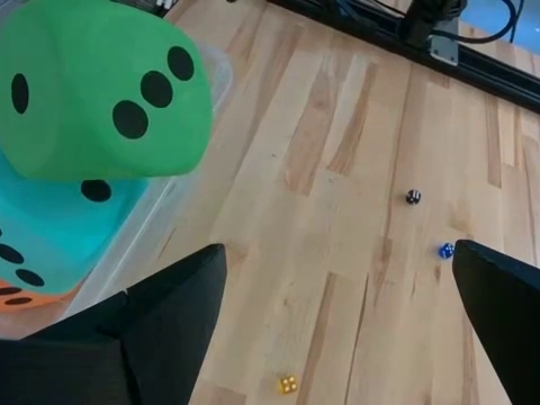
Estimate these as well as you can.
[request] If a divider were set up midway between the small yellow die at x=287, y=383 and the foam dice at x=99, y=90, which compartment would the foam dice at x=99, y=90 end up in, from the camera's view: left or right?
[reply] left
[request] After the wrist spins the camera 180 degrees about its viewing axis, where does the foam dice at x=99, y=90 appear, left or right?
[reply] right
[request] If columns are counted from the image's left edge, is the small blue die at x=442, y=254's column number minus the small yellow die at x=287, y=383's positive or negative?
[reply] positive
